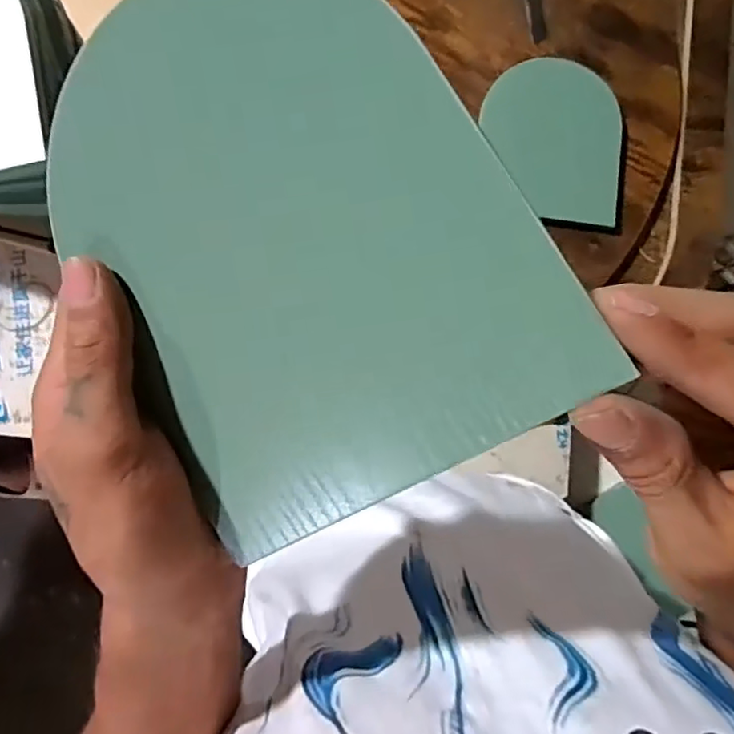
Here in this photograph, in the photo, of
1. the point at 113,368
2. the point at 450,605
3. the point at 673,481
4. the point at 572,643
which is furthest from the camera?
the point at 450,605

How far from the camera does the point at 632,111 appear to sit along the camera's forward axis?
616 mm

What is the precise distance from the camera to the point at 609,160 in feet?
1.949

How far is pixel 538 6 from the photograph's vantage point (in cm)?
60.6

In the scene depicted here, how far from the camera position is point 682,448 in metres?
0.165

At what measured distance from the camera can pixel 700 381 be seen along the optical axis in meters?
0.152

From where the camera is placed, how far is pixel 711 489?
0.572 ft

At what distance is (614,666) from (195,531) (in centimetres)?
17.4

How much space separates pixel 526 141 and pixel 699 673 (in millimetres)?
498

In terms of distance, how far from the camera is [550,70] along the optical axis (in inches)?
23.19

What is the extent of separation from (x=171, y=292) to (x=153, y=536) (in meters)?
0.080

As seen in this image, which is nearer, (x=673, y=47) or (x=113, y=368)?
(x=113, y=368)

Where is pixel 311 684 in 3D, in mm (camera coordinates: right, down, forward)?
(-24, 128, 257)

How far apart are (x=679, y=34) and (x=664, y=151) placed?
142mm

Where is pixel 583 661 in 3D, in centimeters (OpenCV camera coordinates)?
(8.6, 11.6, 25.4)

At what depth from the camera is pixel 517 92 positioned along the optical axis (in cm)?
59.2

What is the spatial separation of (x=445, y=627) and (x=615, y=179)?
49.4cm

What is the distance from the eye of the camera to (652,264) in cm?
62.3

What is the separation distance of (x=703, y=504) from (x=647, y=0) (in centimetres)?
67.0

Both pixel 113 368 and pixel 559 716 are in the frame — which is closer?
pixel 113 368

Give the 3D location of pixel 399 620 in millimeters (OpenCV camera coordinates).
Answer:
(15, 119, 299)

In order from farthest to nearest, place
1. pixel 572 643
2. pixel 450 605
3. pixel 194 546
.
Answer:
pixel 450 605, pixel 572 643, pixel 194 546
